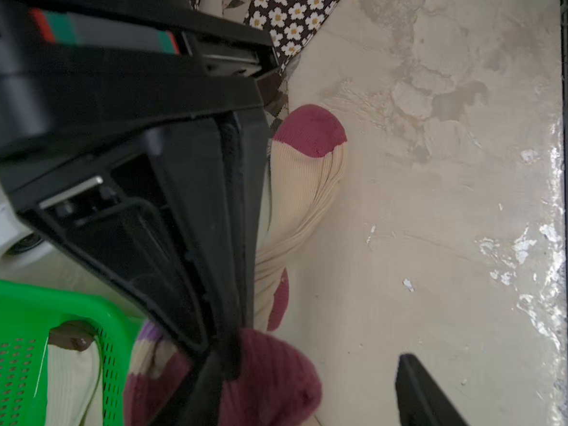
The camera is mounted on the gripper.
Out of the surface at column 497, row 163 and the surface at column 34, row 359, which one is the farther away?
the surface at column 34, row 359
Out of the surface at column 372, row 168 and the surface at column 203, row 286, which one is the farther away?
the surface at column 372, row 168
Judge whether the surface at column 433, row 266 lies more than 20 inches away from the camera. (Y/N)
N
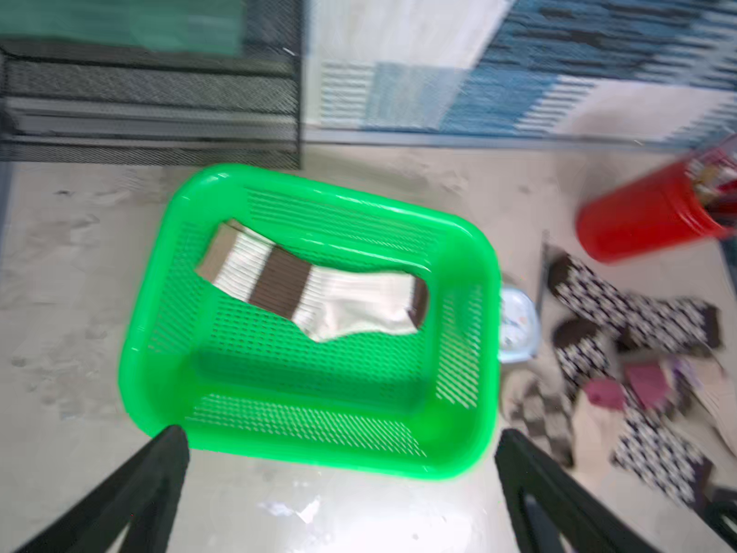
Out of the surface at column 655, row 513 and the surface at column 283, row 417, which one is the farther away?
the surface at column 655, row 513
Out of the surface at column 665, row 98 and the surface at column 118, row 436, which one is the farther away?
the surface at column 665, row 98
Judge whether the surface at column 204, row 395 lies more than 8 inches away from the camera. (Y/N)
Y
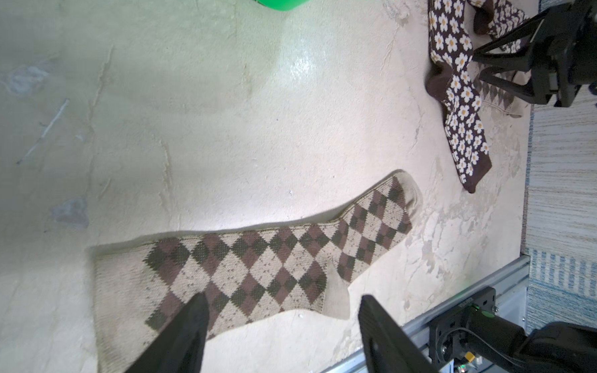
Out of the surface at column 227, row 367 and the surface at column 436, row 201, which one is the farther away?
the surface at column 436, row 201
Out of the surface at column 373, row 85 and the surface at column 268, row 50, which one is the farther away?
the surface at column 373, row 85
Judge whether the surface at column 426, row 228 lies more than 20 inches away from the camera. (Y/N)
N
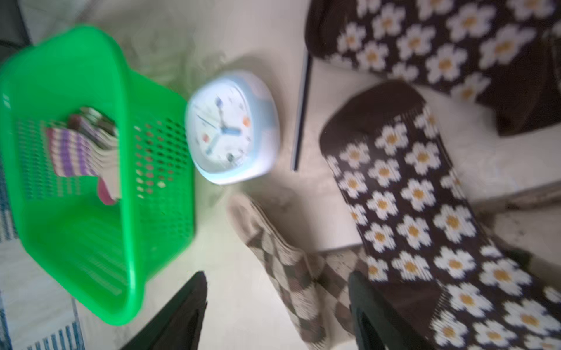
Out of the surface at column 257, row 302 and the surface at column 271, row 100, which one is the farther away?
the surface at column 257, row 302
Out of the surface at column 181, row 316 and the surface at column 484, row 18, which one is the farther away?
the surface at column 484, row 18
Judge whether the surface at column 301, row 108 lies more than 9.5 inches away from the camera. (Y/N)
N
